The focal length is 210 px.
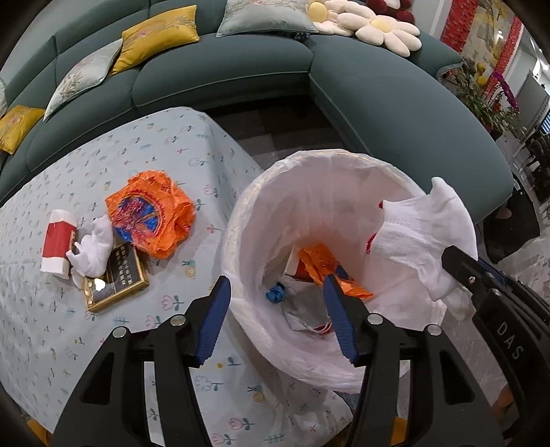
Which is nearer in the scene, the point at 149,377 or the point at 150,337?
the point at 150,337

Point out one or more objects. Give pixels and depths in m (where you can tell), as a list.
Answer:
- red-and-white paper packet (57, 244)
- thin white plastic bag (275, 220): 0.281 m
- pale blue flower-print cloth (144, 162): 0.258 m

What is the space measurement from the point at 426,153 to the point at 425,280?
15.98 inches

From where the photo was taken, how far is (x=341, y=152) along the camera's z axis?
0.24 metres

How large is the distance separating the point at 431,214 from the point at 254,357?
192 millimetres

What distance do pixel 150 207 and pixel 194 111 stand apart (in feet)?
0.69

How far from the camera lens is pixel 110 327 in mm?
157

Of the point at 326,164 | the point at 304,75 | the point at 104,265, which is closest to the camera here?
the point at 104,265

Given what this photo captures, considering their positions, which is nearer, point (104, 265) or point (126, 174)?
point (104, 265)

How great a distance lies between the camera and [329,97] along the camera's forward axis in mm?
585

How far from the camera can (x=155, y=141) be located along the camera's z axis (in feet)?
0.92

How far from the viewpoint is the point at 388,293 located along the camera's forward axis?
10.73 inches

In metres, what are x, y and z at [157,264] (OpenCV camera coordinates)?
(-0.124, 0.043, 0.195)

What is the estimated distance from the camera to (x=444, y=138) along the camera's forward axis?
16.08 inches

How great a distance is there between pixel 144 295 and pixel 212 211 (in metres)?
0.12

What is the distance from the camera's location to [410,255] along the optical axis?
0.13 metres

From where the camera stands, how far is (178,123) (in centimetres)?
29.9

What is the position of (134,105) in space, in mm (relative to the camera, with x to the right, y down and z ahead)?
(-524, -439, 563)
